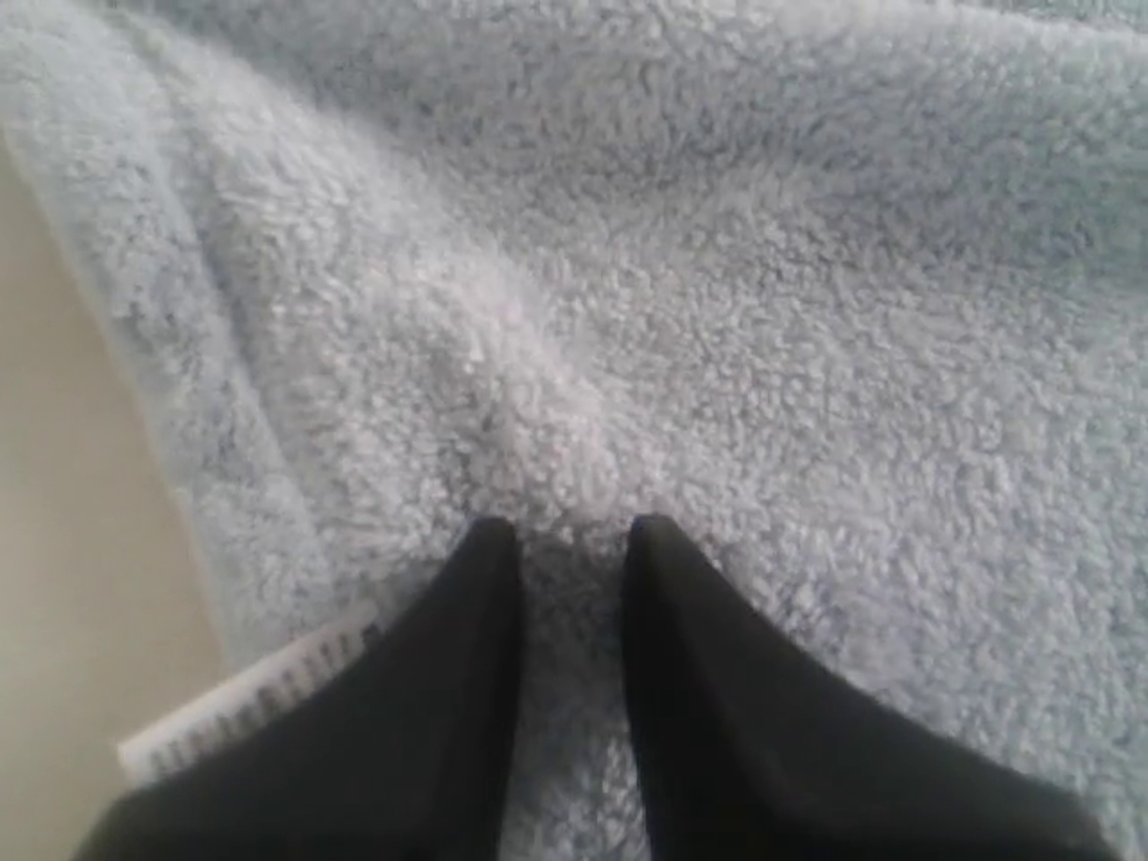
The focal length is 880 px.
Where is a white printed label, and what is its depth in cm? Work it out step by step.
Position in the image: (277, 682)
Opposite edges: (126, 774), (375, 625)
Apparent size = √((375 − 126)² + (774 − 625)²) = 290 px
Real size ≈ 3.9 cm
Depth = focal length × real size ÷ apparent size = 880 × 3.9 ÷ 290 = 11.8 cm
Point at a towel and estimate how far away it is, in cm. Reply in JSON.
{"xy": [775, 273], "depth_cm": 14.4}
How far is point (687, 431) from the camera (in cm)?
13.6
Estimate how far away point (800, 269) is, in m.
0.145
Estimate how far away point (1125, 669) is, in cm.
13.0
